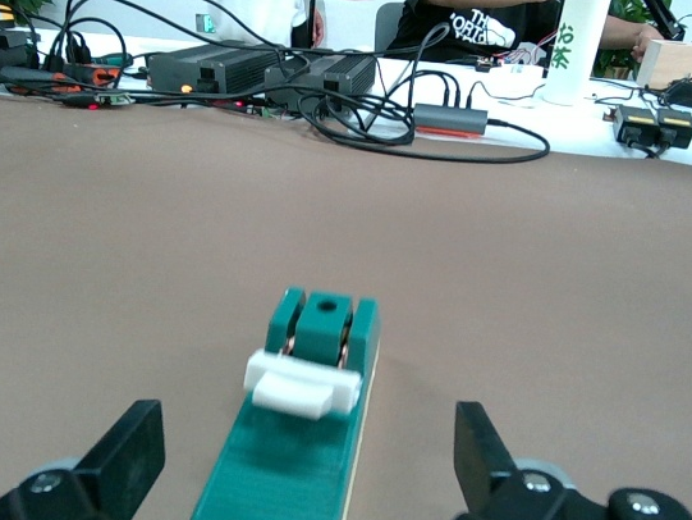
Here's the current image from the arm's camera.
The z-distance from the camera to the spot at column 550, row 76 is 0.864 m.
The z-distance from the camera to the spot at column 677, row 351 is 0.272 m.
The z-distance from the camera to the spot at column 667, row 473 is 0.204 m.
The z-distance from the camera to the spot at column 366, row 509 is 0.184 m.
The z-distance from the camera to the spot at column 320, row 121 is 0.621 m.
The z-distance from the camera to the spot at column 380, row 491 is 0.191 m.
